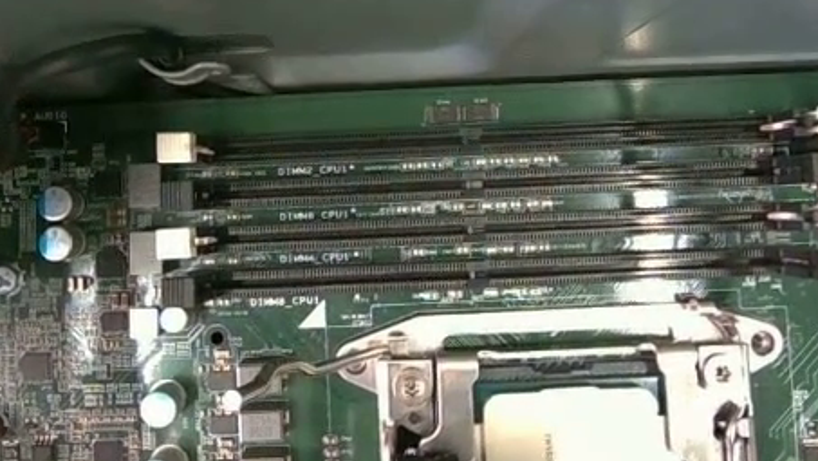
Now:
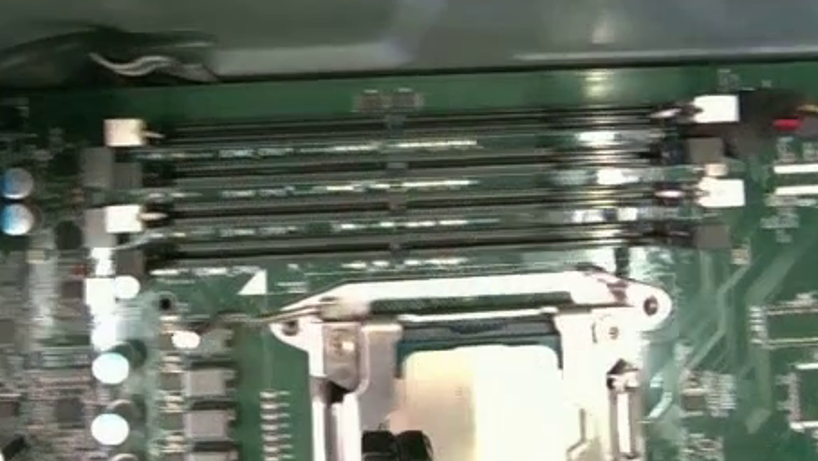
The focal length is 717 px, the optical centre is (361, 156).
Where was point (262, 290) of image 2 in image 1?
[324, 323]
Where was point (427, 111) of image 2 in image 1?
[506, 124]
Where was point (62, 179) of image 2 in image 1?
[104, 200]
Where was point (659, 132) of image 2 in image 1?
[768, 147]
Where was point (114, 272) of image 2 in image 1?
[161, 302]
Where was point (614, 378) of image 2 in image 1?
[724, 427]
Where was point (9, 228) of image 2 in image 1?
[48, 253]
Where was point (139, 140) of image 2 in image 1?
[191, 156]
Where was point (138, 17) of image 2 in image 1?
[194, 16]
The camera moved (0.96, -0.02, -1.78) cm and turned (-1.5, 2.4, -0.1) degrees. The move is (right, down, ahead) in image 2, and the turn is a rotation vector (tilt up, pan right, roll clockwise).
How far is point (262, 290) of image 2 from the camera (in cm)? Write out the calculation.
Same point in image 1: (324, 323)
Lens distortion: small
Corrected for the turn = (324, 323) rotated by (1.5, -2.4, 0.1) degrees = (294, 304)
Parallax in x = 294 - 262 = 32 px
Pixels from centre = 294 - 361 = -67 px
Depth = (focal length · move right - pixels from centre · move ahead) / parallax = (717 · 0.96 - (-67) · (-1.78)) / 32 = (688.32 - 119.26) / 32 = 569.06 / 32 = 17.8 cm
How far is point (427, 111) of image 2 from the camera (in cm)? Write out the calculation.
Same point in image 1: (506, 124)
Lens distortion: small
Corrected for the turn = (506, 124) rotated by (1.5, -2.4, 0.1) degrees = (475, 106)
Parallax in x = 475 - 427 = 48 px
Pixels from centre = 475 - 361 = 114 px
Depth = (focal length · move right - pixels from centre · move ahead) / parallax = (717 · 0.96 - 114 · (-1.78)) / 48 = (688.32 - (-202.92)) / 48 = 891.24 / 48 = 18.6 cm
